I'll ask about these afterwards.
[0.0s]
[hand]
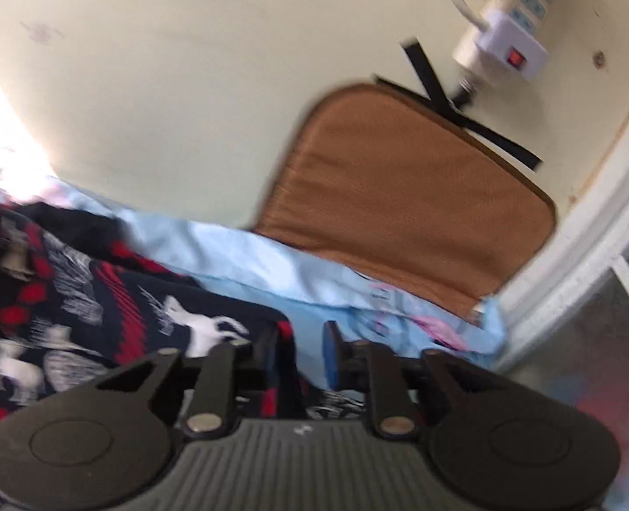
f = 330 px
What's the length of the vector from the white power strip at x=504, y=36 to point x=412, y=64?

8.3 cm

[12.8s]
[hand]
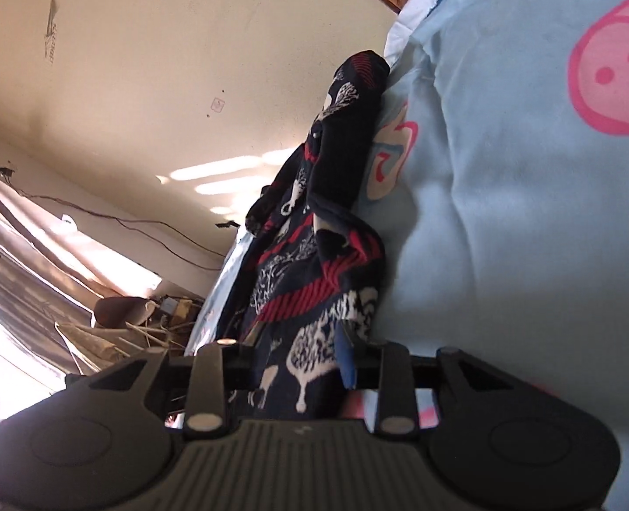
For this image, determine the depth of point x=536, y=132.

11.8 cm

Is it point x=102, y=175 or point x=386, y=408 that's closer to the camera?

point x=386, y=408

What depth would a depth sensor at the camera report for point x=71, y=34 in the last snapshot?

38.8 cm

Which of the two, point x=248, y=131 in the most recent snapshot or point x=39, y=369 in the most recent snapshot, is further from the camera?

point x=39, y=369 in the most recent snapshot

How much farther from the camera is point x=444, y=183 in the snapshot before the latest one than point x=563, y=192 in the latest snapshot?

18.0 cm

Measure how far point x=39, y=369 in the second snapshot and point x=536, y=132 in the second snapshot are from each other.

174.6 cm

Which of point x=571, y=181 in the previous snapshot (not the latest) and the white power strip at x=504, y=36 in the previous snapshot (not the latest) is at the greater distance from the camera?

point x=571, y=181 in the previous snapshot (not the latest)

